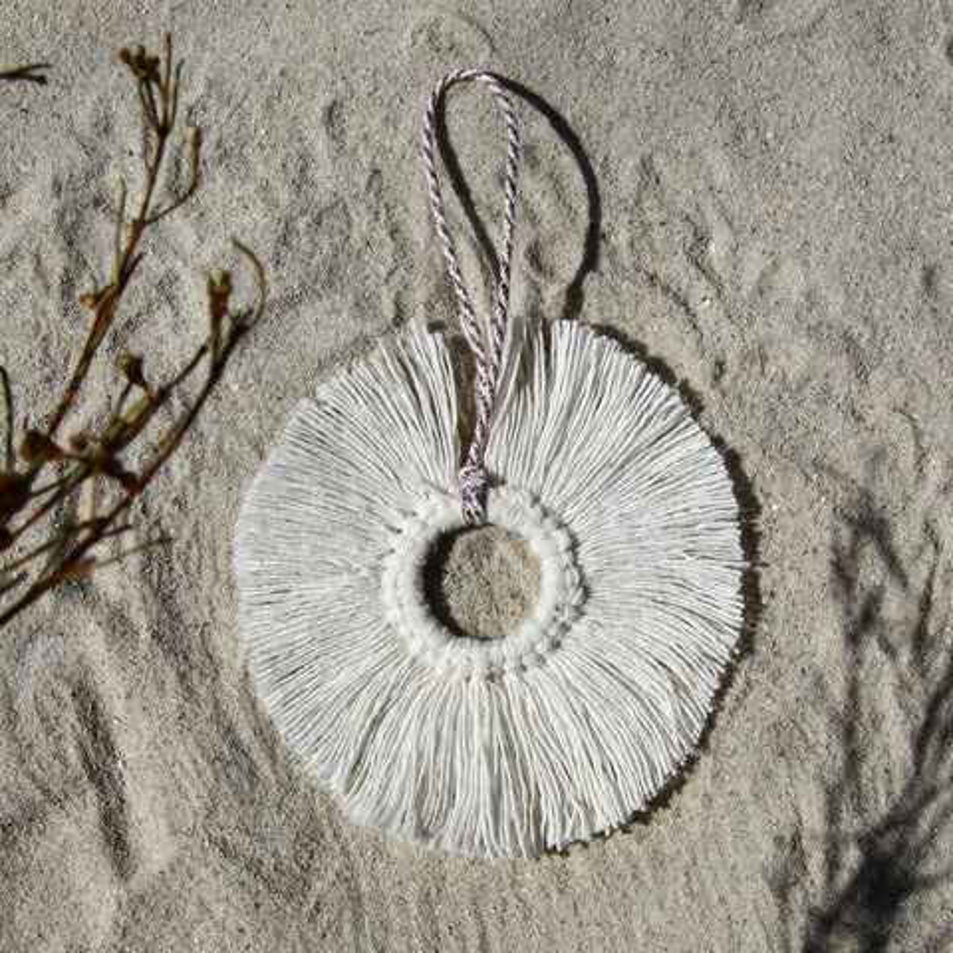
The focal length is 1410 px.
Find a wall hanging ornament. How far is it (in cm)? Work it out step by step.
Pixel: (586, 541)
Edge pixels: (491, 856), (497, 82)
Span in the image = sqrt((497 - 491)**2 + (856 - 82)**2) = 774 px
Physical span ~ 17.4 cm
Depth = focal length * physical span / span in the image = 1410 * 17.4 / 774 = 31.7 cm
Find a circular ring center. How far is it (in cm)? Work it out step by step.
Pixel: (465, 646)
Edge pixels: (384, 600), (578, 576)
Span in the image = sqrt((578 - 384)**2 + (600 - 576)**2) = 195 px
Physical span ~ 4.4 cm
Depth = focal length * physical span / span in the image = 1410 * 4.4 / 195 = 31.8 cm
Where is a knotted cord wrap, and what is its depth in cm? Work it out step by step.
Pixel: (503, 284)
Edge pixels: (471, 70), (483, 523)
Span in the image = sqrt((483 - 471)**2 + (523 - 70)**2) = 453 px
Physical span ~ 10.1 cm
Depth = focal length * physical span / span in the image = 1410 * 10.1 / 453 = 31.4 cm
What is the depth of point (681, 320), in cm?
32.5
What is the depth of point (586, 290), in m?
0.33
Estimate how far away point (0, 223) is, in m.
0.33
